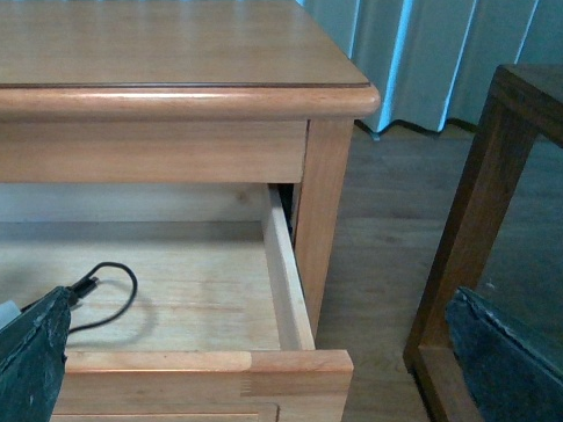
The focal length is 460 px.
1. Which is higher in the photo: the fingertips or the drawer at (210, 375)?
the fingertips
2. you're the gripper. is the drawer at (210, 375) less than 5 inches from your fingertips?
nope
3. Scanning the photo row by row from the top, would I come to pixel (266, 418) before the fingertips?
nope
